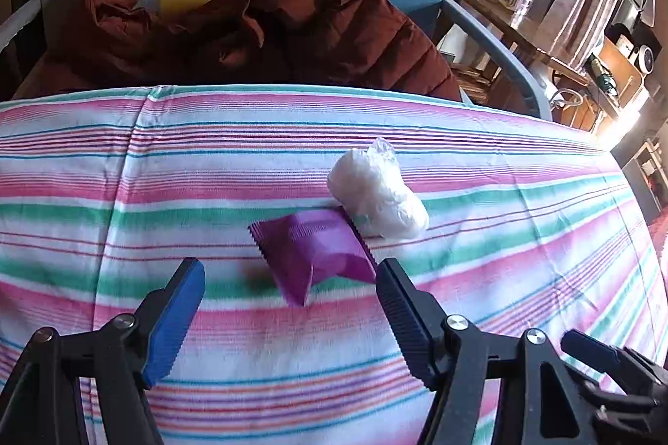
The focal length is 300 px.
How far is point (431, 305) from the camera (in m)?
0.080
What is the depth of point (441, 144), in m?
0.255
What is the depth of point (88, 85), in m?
0.436
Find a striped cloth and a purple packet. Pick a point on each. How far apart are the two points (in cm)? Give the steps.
Striped cloth: at (62, 208), depth ≈ 16.3 cm
Purple packet: at (308, 248), depth ≈ 13.8 cm
Gap in the image plane ≈ 16.7 cm
Depth gap = 16.3 − 13.8 = 2.5 cm
Straight-line distance = √(gap in the image plane² + depth gap²) = √(16.7² + 2.5²) = 16.9 cm
